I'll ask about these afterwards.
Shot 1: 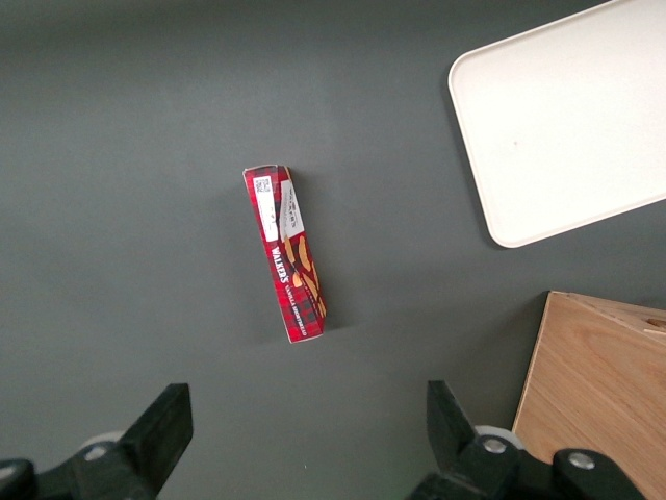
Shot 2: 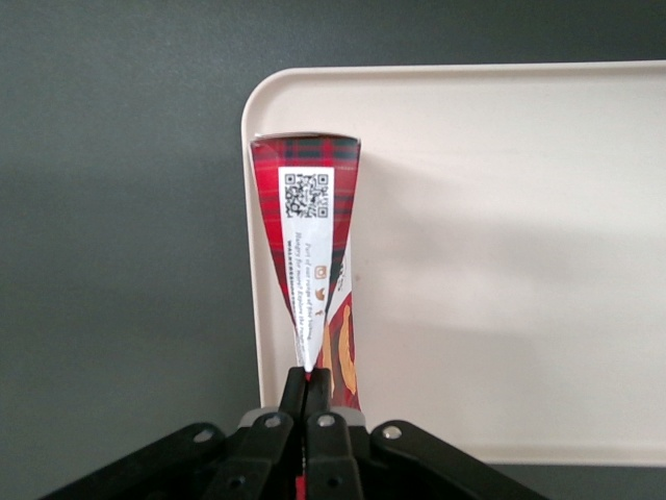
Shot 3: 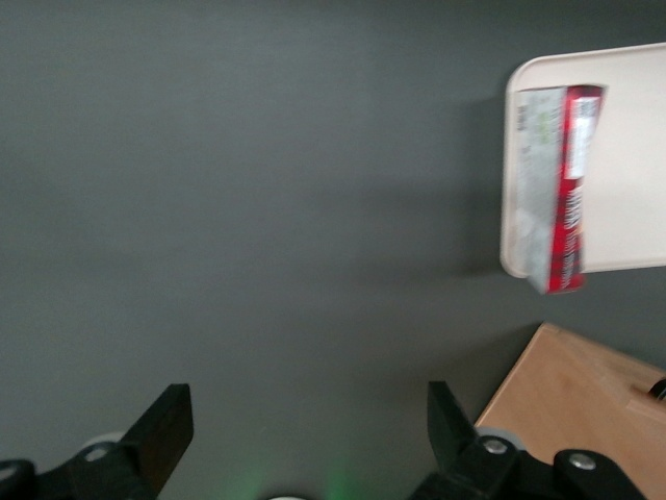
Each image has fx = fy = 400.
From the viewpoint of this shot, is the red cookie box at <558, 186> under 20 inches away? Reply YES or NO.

YES

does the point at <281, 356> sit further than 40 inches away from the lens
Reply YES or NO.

NO

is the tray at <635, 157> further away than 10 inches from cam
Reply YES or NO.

YES

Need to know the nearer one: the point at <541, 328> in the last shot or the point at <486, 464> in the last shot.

point at <486, 464> in the last shot

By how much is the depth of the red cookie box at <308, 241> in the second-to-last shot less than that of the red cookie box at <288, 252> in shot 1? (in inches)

13.5

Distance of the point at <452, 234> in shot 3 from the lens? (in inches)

20.7

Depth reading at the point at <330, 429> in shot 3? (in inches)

25.3

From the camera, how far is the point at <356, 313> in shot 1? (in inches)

23.1

